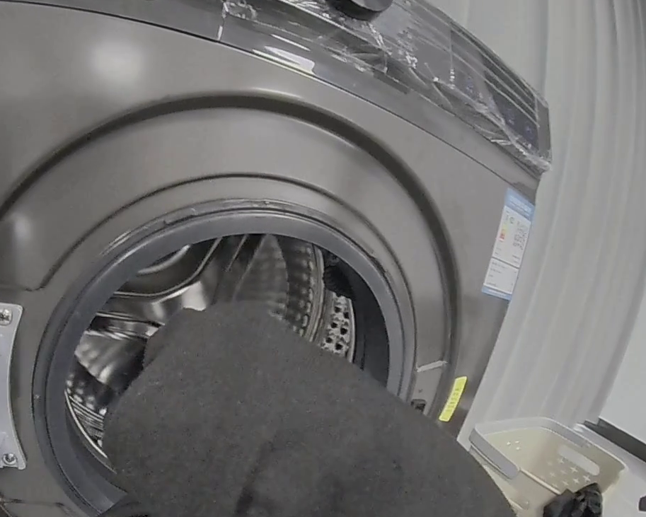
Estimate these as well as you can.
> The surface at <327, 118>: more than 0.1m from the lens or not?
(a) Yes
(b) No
(a) Yes
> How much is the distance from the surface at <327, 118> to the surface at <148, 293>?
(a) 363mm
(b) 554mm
(a) 363mm
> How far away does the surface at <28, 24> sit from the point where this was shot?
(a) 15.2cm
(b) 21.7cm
(a) 15.2cm
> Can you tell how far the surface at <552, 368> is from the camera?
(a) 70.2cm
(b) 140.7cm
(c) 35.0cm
(b) 140.7cm
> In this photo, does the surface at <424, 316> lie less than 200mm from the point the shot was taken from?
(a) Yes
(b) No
(b) No
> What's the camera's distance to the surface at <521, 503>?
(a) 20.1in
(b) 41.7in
(a) 20.1in
